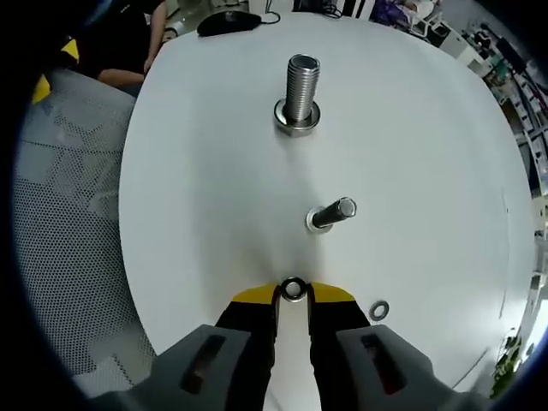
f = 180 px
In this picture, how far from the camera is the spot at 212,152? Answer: 14.6 centimeters
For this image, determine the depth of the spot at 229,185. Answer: 14.1 centimeters
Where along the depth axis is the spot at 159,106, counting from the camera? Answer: 15.7 centimeters
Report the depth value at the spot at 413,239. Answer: 13.4 centimeters
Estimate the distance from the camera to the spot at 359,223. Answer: 13.7 centimeters
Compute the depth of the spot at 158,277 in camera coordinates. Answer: 12.7 centimeters
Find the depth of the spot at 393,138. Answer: 15.1 centimeters
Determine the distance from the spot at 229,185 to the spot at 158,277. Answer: 10.9 centimeters
